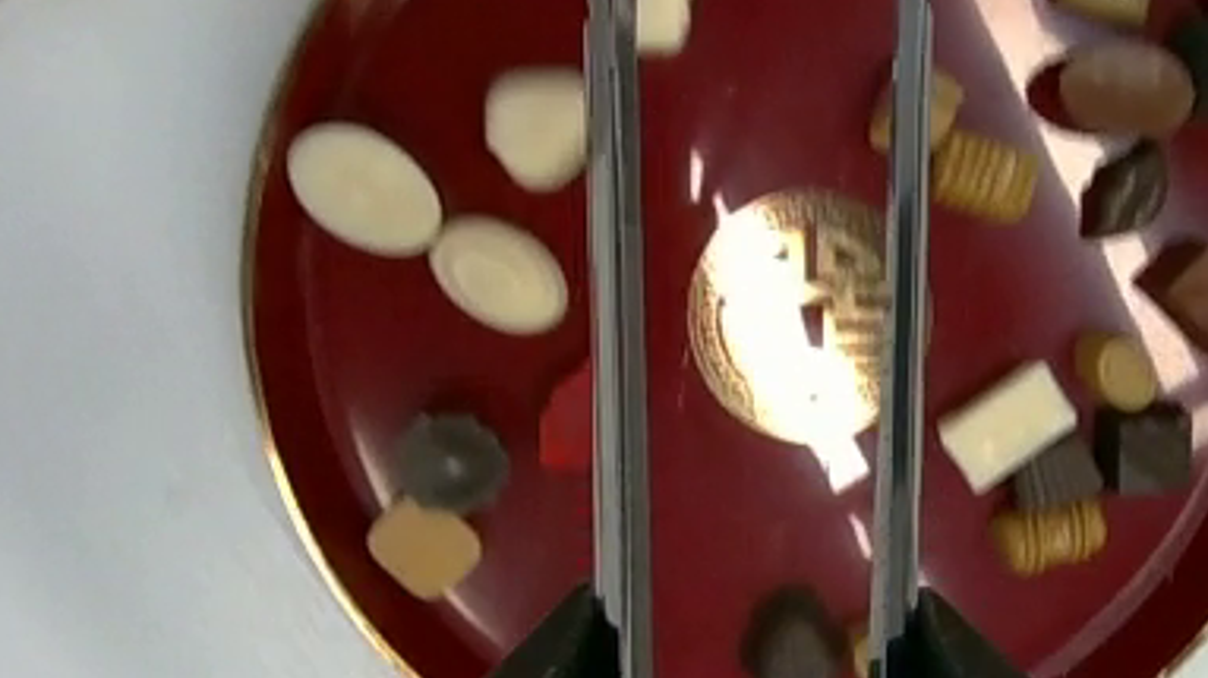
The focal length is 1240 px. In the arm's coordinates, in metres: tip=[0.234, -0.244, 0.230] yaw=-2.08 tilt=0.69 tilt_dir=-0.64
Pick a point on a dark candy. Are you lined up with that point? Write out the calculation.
Dark candy: at (1127, 190)
Going straight down, the gripper lands at: (677, 383)
Offset right in the image ≈ 0.126 m
Offset up in the image ≈ 0.055 m
Image right, in the arm's axes = (cos(yaw), sin(yaw)) = (cos(-2.08), sin(-2.08)) = (-0.487, -0.873)
Image up, in the arm's axes = (-sin(yaw), cos(yaw)) = (0.873, -0.487)
Move = offset right * image right + offset up * image up = 0.126 * (-0.487, -0.873) + 0.055 * (0.873, -0.487) = (-0.013, -0.137) m
Target = tip + move = (0.234, -0.244) + (-0.013, -0.137) = (0.221, -0.381) m
Length of the move = sqrt((-0.013)^2 + (-0.137)^2) = 0.138 m
Lined up (within 0.02 m)? 0.138 >= 0.02, so no
